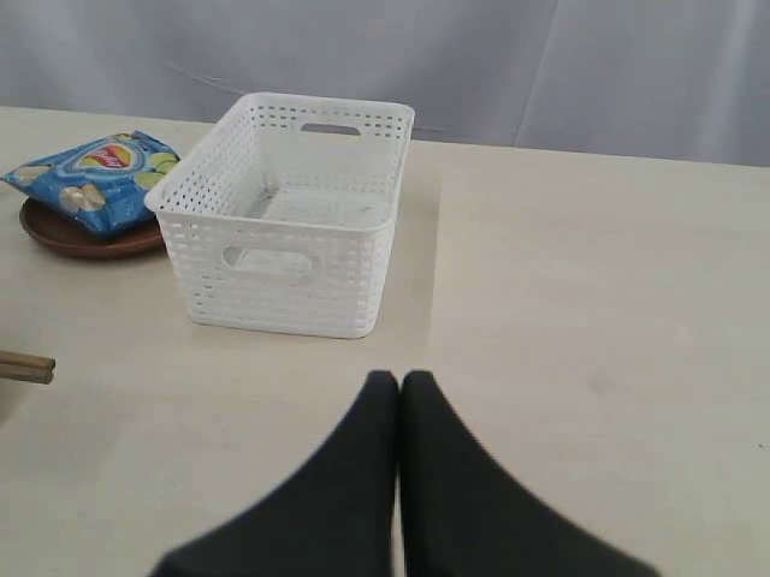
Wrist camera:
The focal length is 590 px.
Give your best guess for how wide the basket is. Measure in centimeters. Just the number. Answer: 14.7
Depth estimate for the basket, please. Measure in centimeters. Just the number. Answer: 52.6
